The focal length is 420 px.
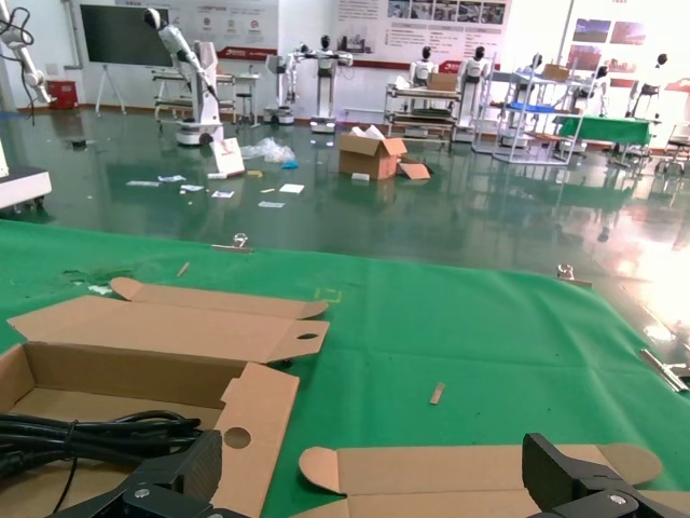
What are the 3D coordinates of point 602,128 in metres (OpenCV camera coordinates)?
(2.903, -1.512, 4.764)

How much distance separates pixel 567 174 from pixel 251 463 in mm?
5237

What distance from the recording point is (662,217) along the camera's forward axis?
3690 millimetres

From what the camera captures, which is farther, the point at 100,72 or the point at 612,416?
the point at 100,72

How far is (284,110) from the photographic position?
19.334 feet

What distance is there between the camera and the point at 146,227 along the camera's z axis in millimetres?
2796

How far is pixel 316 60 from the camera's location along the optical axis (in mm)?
5616

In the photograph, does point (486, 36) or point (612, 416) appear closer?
point (612, 416)

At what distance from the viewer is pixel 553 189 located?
4.167 meters

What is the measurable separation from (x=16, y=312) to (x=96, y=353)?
21.7 cm

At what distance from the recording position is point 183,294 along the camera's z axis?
598 millimetres

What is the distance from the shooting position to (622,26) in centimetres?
500.0

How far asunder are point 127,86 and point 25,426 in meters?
6.567

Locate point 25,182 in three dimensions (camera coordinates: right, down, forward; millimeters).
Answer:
(-1965, -481, 2548)

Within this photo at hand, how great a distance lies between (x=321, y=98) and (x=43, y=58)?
3539mm

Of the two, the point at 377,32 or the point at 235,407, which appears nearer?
the point at 235,407

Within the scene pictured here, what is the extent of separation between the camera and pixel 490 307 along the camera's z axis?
24.72 inches
